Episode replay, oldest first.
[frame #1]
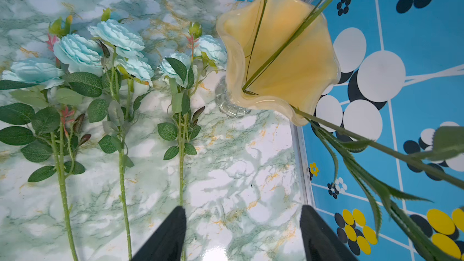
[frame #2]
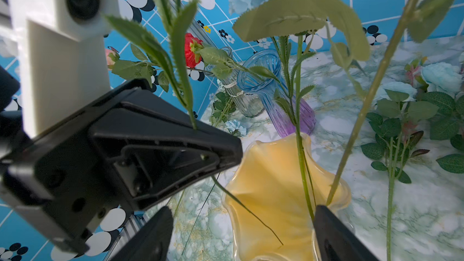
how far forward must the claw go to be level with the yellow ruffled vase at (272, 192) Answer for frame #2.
0.128 metres
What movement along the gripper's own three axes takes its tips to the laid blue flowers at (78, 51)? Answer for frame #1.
left 0.245 metres, then up 0.038 metres, then forward 0.223 metres
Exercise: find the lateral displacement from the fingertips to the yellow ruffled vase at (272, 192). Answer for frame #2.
right 0.048 metres
